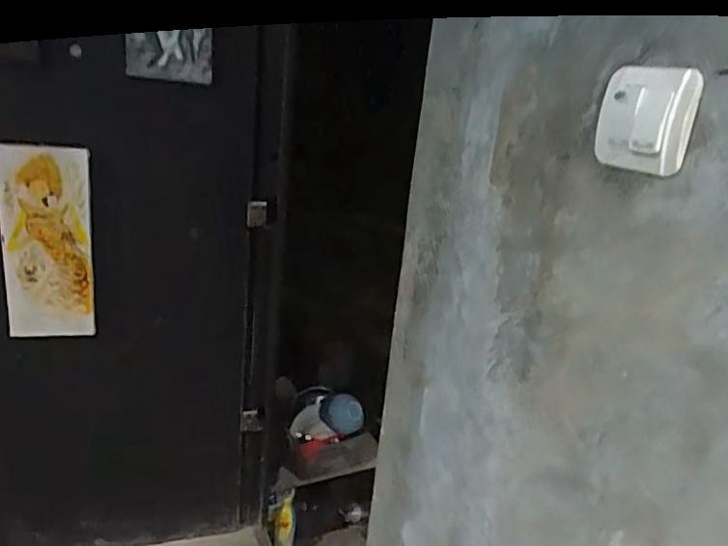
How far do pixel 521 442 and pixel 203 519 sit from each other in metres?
1.546

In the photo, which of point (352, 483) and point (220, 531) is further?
point (352, 483)

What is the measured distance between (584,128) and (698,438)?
0.282 metres

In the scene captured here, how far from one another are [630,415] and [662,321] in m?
0.088

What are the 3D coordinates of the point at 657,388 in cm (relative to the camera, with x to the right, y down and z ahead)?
(24.0, 9.5, 47.4)

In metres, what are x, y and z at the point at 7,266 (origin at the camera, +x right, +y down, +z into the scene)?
(-0.762, -0.013, 1.233)

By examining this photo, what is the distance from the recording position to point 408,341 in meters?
0.818

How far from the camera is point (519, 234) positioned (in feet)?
2.044

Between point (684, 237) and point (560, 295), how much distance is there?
5.40 inches

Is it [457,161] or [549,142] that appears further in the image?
[457,161]

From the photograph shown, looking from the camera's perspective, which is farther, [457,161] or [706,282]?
[457,161]

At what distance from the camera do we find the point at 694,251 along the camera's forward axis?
1.460 feet

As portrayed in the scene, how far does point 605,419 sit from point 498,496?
20.3 centimetres

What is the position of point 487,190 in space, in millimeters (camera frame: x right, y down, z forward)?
(145, -98, 683)

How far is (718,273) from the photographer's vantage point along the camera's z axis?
1.400 ft

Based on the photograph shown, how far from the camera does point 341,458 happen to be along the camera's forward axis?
246.0 centimetres

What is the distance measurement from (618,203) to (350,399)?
2081 millimetres

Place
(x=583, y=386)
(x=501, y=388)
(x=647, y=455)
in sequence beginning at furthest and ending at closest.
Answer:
(x=501, y=388)
(x=583, y=386)
(x=647, y=455)

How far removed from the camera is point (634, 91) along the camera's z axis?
18.67 inches

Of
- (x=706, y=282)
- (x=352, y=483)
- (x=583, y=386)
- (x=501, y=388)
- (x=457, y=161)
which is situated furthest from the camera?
(x=352, y=483)

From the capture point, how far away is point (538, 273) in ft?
1.959

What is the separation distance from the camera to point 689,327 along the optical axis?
1.470 feet

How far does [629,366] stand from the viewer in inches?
19.69
